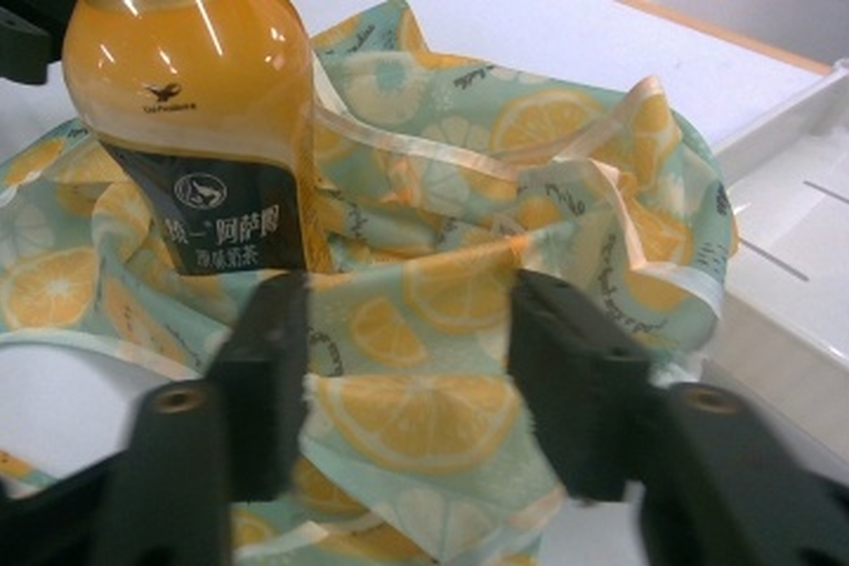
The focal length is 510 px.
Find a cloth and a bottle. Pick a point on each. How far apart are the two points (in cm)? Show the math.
Cloth: at (501, 170), depth: about 21.4 cm
Bottle: at (189, 69), depth: about 10.8 cm
Difference across the image: about 9.4 cm
Depth difference = 21.4 - 10.8 = 10.6 cm
Total distance = sqrt(difference across the image^2 + depth difference^2) = sqrt(9.4^2 + 10.6^2) = 14.2 cm
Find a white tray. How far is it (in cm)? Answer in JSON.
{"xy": [788, 352], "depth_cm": 16.8}
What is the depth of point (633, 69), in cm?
33.9
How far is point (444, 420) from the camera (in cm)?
13.1
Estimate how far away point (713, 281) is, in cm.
14.0
